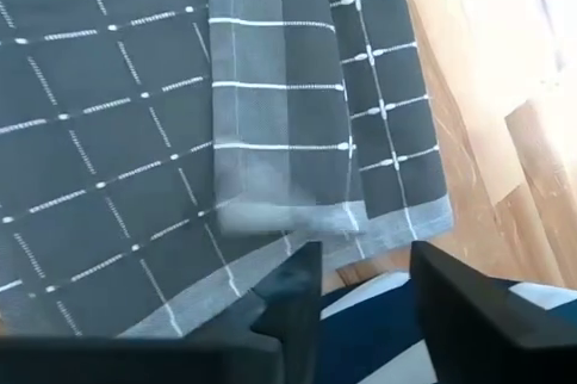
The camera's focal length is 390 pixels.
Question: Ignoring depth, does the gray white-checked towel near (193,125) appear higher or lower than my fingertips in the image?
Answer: higher

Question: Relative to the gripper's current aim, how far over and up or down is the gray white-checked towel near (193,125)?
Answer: 0.080 metres left, 0.022 metres up

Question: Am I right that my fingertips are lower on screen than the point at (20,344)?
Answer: no

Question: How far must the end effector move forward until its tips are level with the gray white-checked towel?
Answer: around 0.095 metres

